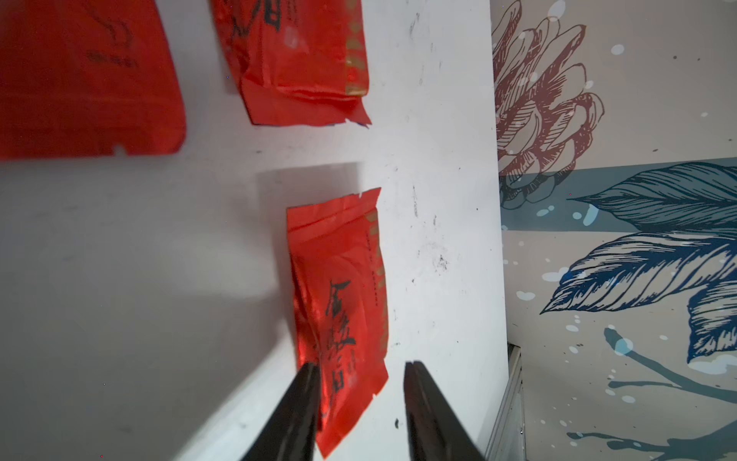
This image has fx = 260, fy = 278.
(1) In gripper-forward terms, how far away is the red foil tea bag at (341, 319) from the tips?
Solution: 2.0cm
